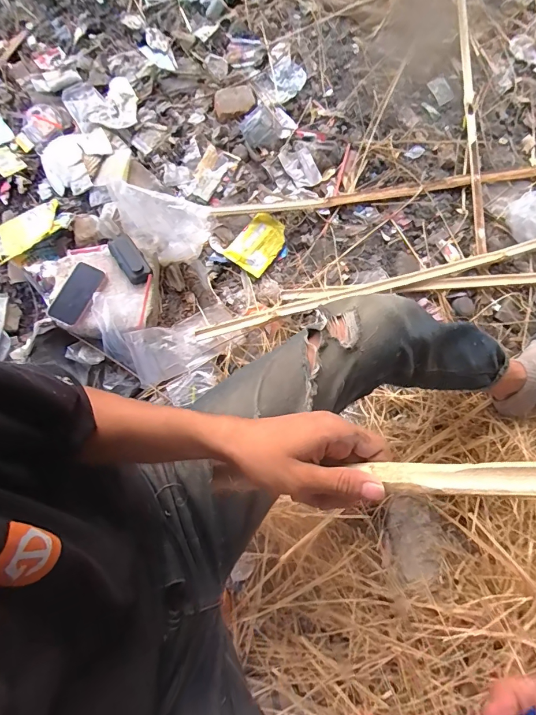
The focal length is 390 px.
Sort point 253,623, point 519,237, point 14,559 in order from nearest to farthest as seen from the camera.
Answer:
1. point 14,559
2. point 253,623
3. point 519,237

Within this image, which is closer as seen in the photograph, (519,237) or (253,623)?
(253,623)

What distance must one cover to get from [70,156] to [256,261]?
1.617 feet

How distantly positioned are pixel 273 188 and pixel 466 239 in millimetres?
474

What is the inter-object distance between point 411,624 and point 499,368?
513mm

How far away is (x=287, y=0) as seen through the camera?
1.012m

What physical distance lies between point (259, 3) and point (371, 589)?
1.399 metres

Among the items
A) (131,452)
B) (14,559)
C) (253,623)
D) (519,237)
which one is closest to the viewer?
(14,559)

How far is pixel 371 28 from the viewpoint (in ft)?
3.235

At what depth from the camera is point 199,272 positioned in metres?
0.858

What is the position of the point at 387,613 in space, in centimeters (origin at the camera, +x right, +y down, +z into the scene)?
(22.9, 49.1, 75.2)

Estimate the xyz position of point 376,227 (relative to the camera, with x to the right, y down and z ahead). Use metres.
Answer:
(0.258, -0.310, 0.932)

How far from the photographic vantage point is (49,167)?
2.995 feet

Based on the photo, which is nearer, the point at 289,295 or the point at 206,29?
the point at 289,295

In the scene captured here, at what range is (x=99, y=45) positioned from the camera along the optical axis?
0.967m

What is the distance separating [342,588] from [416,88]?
3.794 feet

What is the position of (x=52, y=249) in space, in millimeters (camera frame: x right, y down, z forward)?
(-485, -244, 882)

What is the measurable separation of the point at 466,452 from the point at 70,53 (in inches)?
51.42

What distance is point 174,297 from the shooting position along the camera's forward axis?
2.921 feet

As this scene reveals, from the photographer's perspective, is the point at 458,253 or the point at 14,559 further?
the point at 458,253

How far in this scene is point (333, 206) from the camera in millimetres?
938

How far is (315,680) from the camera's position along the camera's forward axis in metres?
0.717

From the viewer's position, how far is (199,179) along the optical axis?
944 mm
